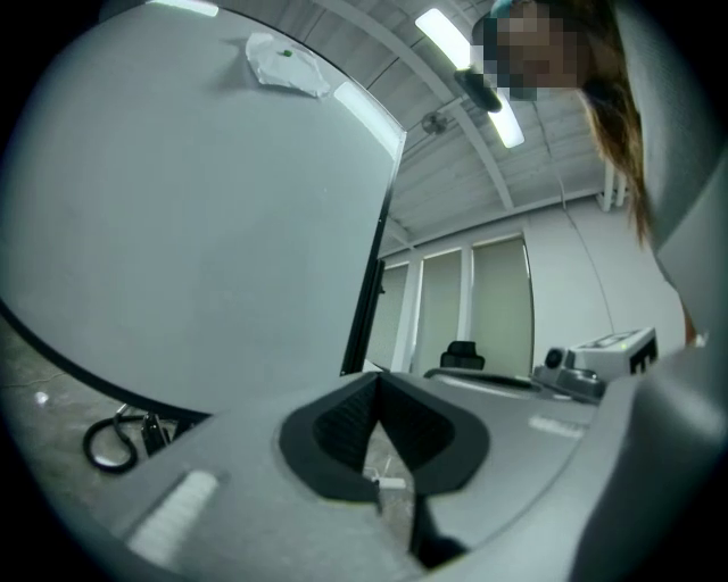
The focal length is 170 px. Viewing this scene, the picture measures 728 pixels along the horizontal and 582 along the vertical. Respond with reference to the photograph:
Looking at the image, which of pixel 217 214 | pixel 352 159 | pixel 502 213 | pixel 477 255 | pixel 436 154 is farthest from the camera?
pixel 477 255

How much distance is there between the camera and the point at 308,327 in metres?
0.225

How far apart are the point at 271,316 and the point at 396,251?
319.4 cm

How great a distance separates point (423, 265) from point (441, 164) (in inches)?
62.29

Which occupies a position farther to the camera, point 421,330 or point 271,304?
point 421,330

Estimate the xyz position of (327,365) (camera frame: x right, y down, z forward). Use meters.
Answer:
(-0.064, 0.118, 0.239)

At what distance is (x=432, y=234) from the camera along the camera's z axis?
247.8cm

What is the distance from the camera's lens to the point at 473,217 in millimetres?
1990

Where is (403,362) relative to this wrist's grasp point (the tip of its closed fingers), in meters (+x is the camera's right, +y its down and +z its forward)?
(0.460, 1.004, 2.161)

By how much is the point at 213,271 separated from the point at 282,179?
15.6cm

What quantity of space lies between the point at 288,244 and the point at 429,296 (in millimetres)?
2505

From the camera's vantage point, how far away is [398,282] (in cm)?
306.8

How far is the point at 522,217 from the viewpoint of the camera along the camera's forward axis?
5.343 feet

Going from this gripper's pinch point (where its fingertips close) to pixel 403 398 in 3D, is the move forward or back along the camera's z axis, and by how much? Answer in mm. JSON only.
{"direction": "back", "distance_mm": 34}

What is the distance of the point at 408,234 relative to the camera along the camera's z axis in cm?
282.6

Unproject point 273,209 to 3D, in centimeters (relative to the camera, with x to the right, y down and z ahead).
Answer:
(-12.8, -10.3, 19.8)

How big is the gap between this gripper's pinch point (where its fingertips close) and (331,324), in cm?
15.4

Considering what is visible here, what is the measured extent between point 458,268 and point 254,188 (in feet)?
8.230

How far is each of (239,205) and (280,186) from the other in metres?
0.064

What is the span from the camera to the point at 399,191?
202.5 cm

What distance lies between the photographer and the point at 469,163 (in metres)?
1.393

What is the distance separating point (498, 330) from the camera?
162.8 centimetres

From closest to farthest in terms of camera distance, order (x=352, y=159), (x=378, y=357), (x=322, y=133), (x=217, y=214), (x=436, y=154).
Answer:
(x=217, y=214)
(x=322, y=133)
(x=352, y=159)
(x=436, y=154)
(x=378, y=357)

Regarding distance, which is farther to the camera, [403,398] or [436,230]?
[436,230]

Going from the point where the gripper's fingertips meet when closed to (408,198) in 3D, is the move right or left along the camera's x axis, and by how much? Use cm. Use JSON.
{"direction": "right", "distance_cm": 51.1}

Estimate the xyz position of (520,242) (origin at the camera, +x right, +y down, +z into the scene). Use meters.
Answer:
(1.882, -0.560, 1.696)

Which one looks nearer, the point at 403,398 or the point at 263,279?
the point at 403,398
